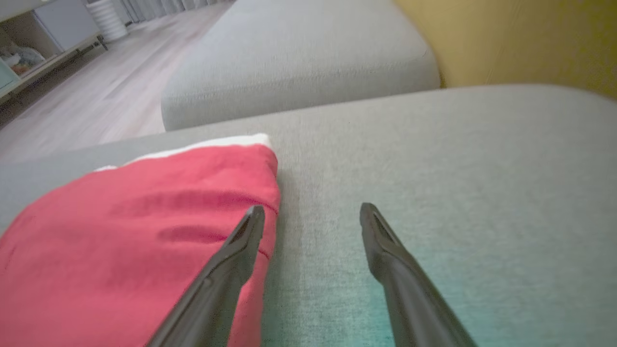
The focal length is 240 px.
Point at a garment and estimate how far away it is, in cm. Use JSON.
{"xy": [110, 244], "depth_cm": 10.8}
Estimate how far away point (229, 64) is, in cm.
45.3
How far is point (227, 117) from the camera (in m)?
0.453
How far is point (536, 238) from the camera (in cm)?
13.4
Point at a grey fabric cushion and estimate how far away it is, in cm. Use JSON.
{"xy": [292, 54], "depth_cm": 43.5}
